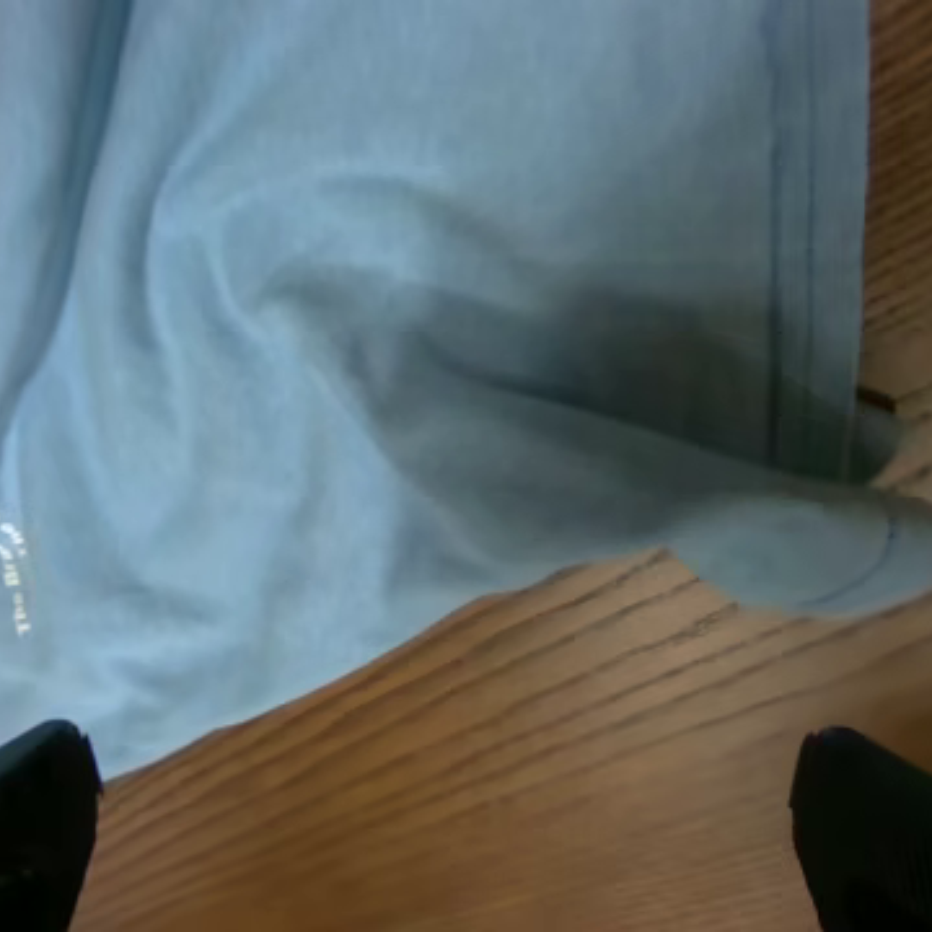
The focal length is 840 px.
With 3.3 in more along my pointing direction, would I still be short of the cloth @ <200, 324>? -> yes
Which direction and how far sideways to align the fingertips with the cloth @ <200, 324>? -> 5.7 cm to the left.
